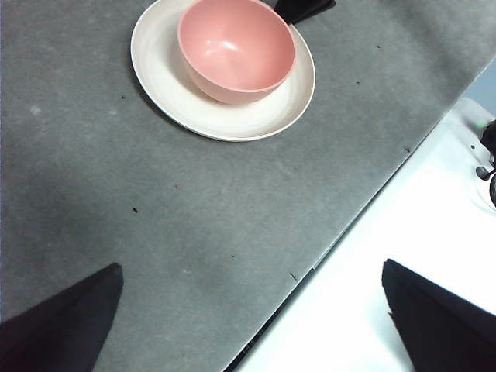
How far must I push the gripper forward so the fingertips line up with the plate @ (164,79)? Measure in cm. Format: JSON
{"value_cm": 28.6}
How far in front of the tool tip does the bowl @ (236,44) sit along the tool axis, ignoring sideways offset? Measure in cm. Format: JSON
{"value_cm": 34.3}
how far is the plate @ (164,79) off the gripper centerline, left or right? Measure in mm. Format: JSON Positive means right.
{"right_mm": -96}
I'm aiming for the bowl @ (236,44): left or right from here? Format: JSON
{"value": "left"}
